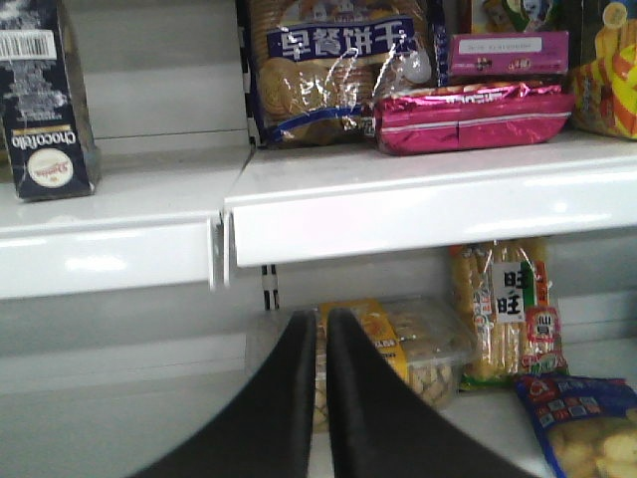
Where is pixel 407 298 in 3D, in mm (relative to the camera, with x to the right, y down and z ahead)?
(114, 93, 624)

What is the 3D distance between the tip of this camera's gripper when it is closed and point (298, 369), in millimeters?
34

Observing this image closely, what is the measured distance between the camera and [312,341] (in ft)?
0.331

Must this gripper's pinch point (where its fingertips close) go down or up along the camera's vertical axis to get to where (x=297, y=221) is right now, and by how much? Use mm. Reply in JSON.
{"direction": "up", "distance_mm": 32}

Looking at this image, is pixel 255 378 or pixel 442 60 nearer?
pixel 255 378

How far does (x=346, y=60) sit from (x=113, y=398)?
0.486 meters

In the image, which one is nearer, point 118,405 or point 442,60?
point 442,60

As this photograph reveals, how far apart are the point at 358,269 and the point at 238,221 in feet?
1.330

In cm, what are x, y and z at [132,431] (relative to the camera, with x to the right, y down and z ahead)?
(-20.7, 23.1, 55.3)

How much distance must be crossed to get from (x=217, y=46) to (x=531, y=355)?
50.0 cm

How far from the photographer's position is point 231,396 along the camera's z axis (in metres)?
0.599

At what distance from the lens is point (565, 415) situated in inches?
18.78

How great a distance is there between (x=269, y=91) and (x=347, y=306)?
0.911 ft

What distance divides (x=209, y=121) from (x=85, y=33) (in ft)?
0.515

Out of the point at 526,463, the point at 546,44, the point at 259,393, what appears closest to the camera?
the point at 259,393

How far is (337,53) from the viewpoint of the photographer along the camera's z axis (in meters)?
0.467

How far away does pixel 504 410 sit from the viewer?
1.778ft

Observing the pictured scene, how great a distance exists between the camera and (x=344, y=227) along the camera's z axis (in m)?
0.237

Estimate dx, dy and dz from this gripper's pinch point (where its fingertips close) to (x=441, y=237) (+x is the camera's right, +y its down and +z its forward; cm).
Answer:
(5.9, -2.4, 11.7)

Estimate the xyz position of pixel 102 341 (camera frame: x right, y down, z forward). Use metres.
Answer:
(-0.272, 0.146, 0.623)

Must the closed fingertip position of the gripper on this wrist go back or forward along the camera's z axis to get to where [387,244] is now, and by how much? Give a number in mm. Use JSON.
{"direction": "forward", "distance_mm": 115}

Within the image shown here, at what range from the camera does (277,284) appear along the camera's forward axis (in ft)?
2.032

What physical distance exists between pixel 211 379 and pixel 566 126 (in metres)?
0.497

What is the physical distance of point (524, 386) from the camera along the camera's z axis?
21.44 inches

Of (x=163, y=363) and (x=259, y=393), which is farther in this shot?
(x=163, y=363)

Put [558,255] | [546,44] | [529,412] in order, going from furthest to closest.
[558,255], [529,412], [546,44]

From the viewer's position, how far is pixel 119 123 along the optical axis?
55.9 centimetres
